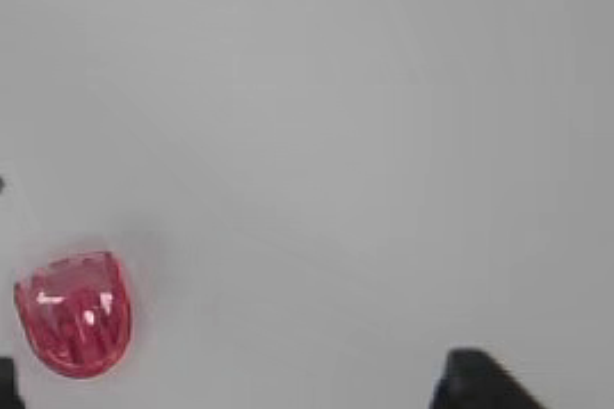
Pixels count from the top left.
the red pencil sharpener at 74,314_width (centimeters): 3.7
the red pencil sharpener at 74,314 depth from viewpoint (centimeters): 37.9
